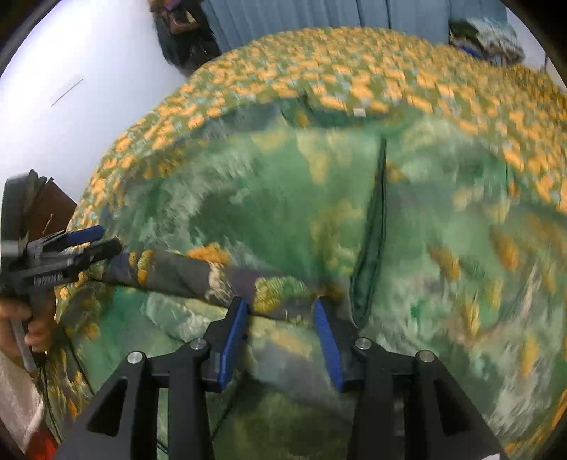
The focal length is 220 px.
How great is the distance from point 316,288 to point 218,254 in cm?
6.4

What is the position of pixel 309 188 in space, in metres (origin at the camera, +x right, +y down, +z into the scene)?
(0.019, -0.036, 0.135)

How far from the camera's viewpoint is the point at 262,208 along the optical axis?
13.8 cm

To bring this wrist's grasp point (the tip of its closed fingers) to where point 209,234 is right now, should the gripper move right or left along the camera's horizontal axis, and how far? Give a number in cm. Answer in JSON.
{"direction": "left", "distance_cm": 4.8}

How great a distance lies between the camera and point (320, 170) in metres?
0.139

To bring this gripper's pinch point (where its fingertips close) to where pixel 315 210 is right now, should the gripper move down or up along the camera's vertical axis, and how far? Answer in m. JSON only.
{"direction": "up", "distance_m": 0.057}

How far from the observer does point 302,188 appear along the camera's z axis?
0.137 meters

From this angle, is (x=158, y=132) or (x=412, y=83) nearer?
(x=412, y=83)

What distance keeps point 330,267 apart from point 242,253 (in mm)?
51

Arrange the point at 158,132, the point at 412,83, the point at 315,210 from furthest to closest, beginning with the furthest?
the point at 158,132 → the point at 412,83 → the point at 315,210

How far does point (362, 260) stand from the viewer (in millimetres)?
107

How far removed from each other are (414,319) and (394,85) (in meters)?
0.371

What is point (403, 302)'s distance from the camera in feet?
0.314

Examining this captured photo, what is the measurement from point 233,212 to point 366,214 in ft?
0.280

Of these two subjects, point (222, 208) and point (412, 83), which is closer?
point (222, 208)

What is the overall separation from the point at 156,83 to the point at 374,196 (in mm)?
2261

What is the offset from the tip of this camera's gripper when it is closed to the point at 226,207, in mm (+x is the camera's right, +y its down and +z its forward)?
(-38, -62, 18)

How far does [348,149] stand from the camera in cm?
14.3

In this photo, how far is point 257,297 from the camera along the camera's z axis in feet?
0.366

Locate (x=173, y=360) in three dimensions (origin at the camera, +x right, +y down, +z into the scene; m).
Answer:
(-0.038, 0.041, 0.063)

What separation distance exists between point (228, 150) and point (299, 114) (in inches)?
3.26

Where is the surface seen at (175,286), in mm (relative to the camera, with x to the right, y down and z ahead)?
(-67, 27, 127)

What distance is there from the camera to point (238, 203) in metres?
0.146

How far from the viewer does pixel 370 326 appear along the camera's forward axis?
0.093 m

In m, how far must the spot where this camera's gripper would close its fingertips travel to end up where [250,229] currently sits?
0.050

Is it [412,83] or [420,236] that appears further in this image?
[412,83]

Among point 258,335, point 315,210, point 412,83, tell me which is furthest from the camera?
point 412,83
